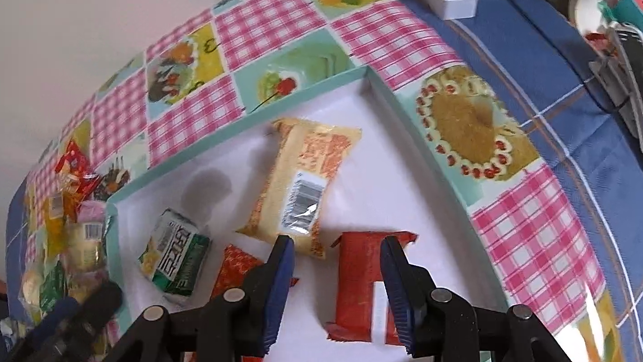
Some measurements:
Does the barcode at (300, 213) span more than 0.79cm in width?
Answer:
yep
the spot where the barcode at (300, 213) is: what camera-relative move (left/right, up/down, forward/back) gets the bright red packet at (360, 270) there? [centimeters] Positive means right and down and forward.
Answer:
-3.6, -3.3, +1.1
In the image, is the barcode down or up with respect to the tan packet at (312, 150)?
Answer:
down
